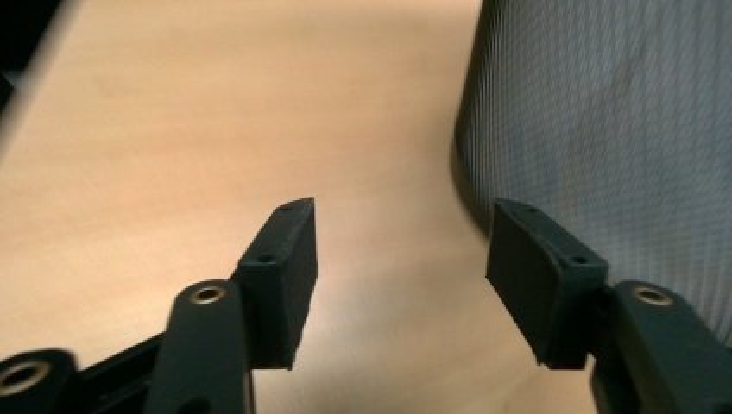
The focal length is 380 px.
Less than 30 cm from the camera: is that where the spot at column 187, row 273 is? Yes
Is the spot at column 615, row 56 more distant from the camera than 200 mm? No
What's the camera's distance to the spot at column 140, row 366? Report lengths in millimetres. Roughly 63 mm
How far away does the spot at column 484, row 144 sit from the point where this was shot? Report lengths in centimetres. Roughly 17.3 cm
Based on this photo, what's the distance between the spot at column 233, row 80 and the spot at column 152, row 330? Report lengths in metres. Roughly 0.170 m
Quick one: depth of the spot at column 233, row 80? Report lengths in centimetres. Roughly 24.8 cm
